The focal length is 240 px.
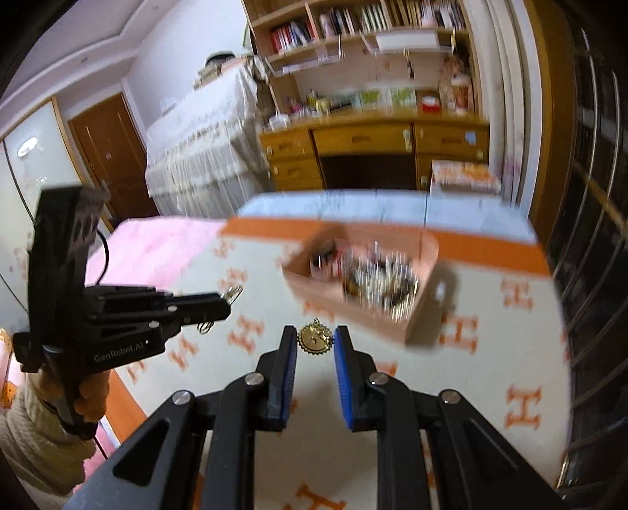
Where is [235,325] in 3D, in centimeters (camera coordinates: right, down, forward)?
(-11.3, 7.9, 32.3)

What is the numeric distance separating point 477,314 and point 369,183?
131.2cm

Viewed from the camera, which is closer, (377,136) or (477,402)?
(477,402)

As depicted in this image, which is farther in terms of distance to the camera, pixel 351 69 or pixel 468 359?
pixel 351 69

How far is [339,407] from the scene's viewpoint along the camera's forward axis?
211mm

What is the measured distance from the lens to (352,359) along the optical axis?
93 millimetres

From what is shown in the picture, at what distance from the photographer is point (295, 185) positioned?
1.35 meters

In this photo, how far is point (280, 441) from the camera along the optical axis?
19.6 cm

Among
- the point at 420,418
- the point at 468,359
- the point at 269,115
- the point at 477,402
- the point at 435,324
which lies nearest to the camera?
the point at 420,418

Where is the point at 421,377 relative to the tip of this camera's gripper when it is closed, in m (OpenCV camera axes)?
(0.107, 0.073, 0.080)

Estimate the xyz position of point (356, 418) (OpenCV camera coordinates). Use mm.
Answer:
(13, 47, 65)

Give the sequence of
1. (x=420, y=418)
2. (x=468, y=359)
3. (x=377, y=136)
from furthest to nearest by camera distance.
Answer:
(x=377, y=136) > (x=468, y=359) > (x=420, y=418)

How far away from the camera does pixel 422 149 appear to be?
87.8cm

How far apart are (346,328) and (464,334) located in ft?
0.63

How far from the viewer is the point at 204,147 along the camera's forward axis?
4.349ft

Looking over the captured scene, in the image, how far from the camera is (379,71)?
105.6 cm

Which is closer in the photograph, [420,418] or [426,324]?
[420,418]

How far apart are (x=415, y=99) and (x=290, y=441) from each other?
1.64 meters

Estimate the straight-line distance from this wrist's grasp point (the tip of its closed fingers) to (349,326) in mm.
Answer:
157

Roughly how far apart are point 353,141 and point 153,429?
118.3 cm

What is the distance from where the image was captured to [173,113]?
4.774 feet

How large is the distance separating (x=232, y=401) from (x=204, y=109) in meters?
1.82

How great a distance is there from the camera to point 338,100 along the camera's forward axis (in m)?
1.31

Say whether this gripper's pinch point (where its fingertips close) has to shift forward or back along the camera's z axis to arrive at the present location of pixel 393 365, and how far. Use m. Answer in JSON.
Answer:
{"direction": "forward", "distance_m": 0.099}

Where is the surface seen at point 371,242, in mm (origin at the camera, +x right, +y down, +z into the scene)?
(84, -41, 348)

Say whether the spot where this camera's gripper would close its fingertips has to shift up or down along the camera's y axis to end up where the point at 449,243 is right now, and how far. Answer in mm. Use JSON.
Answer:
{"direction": "up", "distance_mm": 79}

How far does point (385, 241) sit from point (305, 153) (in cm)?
102.9
